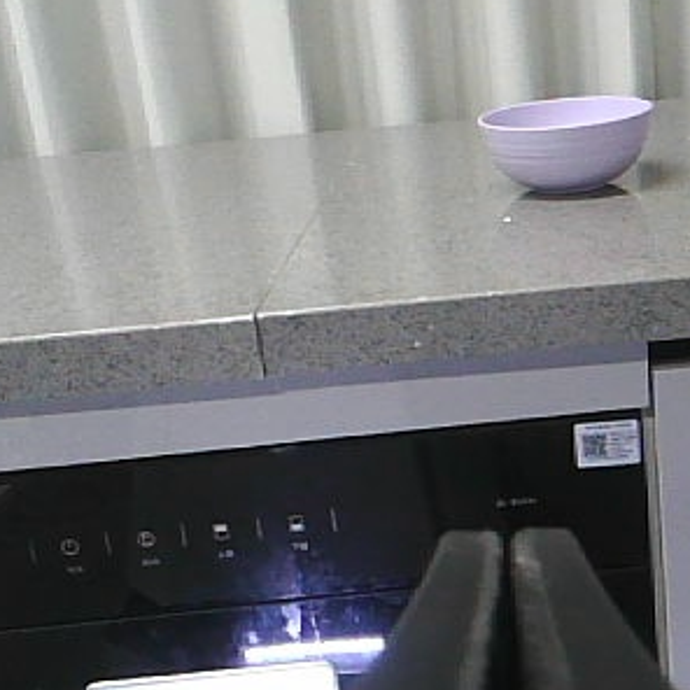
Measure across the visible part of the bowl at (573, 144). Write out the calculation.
True size ≈ 11.5 cm
Endpoints: (488, 144), (642, 144)
Size in the image = 642 - 488 = 154 px
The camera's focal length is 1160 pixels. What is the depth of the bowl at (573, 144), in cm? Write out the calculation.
Distance = focal length × true size / size in the image = 1160 × 11.5 / 154 = 86.6 cm
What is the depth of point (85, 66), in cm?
129.7
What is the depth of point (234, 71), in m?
1.298
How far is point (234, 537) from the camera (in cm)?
74.1
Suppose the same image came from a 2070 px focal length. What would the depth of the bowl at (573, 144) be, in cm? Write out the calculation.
Distance = focal length × true size / size in the image = 2070 × 11.5 / 154 = 154.6 cm
